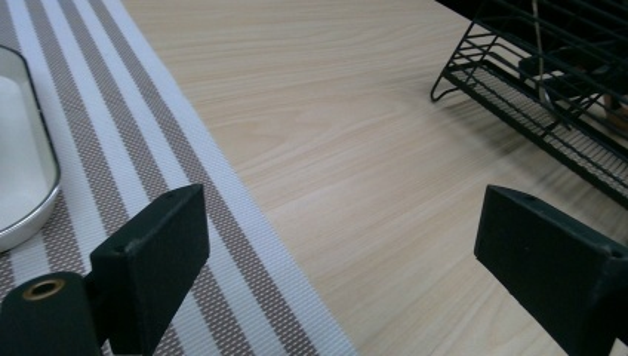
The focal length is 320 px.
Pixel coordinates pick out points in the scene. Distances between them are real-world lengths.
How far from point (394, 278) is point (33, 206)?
0.582 feet

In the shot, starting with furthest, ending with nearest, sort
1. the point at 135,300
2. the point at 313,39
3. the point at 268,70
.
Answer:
1. the point at 313,39
2. the point at 268,70
3. the point at 135,300

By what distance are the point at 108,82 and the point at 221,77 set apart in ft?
0.256

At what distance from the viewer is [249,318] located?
13.8 cm

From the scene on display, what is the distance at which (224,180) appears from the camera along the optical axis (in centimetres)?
18.7

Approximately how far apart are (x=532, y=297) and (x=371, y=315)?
87mm

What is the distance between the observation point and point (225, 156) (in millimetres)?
200

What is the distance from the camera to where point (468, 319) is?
0.161m

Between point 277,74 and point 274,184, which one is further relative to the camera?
point 277,74

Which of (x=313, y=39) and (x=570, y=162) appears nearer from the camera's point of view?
(x=570, y=162)

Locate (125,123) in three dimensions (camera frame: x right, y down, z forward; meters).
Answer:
(-0.117, -0.034, 0.199)

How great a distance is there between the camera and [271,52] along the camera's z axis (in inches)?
11.90

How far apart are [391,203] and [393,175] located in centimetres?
2.7

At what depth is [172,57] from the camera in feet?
0.856

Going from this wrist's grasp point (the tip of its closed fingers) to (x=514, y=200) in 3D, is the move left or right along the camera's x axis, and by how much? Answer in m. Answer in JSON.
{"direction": "right", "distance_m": 0.042}

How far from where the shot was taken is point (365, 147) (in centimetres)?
23.7

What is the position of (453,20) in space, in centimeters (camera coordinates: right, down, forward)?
(22.2, -25.1, 50.8)

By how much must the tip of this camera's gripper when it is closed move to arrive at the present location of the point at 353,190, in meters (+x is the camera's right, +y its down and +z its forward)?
(0.015, 0.000, 0.091)

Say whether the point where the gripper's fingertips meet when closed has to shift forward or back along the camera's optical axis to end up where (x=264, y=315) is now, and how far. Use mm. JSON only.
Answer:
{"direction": "forward", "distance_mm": 27}

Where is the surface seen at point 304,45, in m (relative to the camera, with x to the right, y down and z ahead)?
(-0.010, -0.136, 0.329)

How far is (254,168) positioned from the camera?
0.198 metres

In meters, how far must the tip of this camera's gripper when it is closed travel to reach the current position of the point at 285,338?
0.068

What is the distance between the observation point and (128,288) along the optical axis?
0.197 feet

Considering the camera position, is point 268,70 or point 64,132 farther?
point 268,70

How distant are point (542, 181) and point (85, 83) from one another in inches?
13.75

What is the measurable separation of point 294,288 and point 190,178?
0.085 meters

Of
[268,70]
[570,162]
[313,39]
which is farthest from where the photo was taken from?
[313,39]
